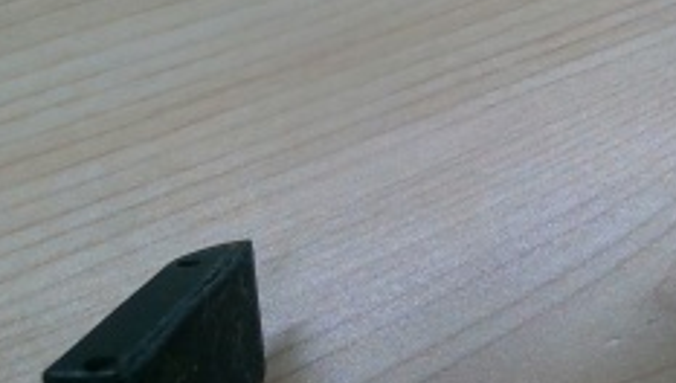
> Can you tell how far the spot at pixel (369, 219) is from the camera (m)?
0.116 metres
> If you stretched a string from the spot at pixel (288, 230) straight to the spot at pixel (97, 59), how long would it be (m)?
0.063 metres
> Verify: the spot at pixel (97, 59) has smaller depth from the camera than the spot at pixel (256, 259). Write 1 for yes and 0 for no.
0
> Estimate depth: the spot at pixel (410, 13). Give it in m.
0.144 metres
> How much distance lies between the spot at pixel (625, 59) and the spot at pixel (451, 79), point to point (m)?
0.038 metres
